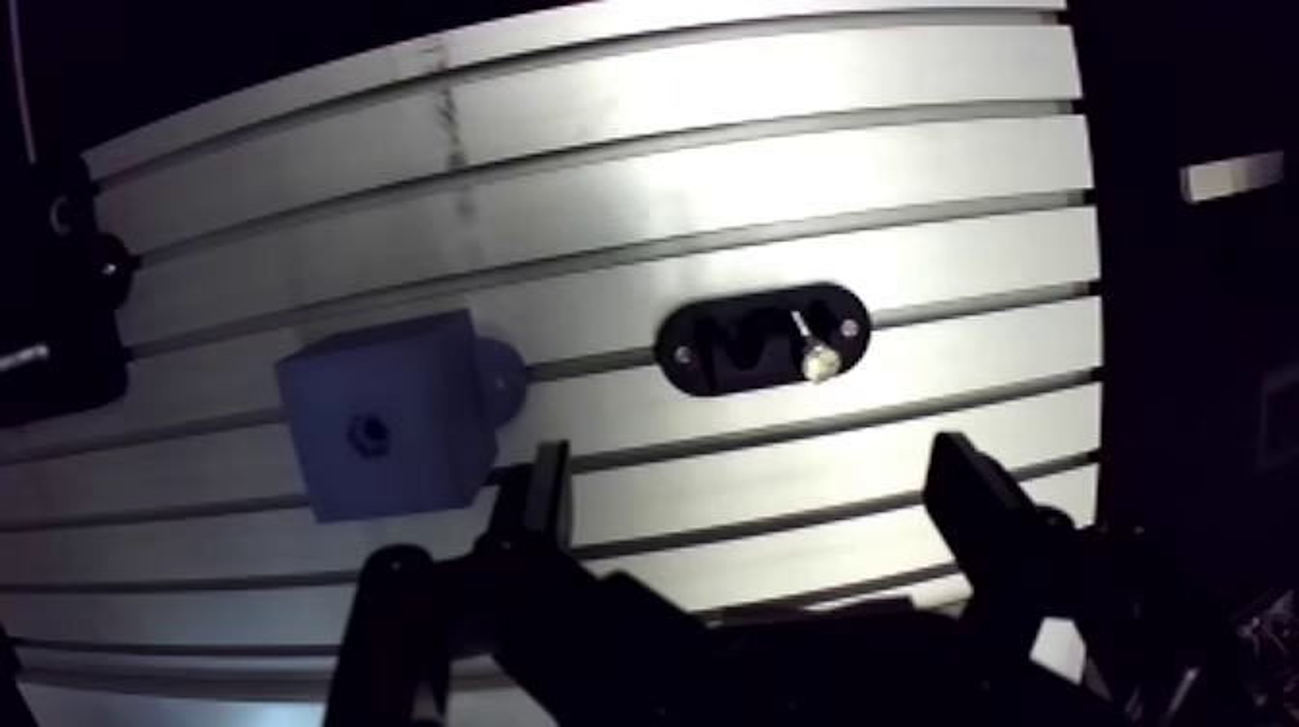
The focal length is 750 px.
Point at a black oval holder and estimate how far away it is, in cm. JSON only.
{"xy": [720, 352], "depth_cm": 34.3}
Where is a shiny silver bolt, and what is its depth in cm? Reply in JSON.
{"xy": [812, 352], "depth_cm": 30.5}
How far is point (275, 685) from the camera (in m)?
0.408
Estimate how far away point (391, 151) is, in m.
0.338
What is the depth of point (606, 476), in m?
0.374
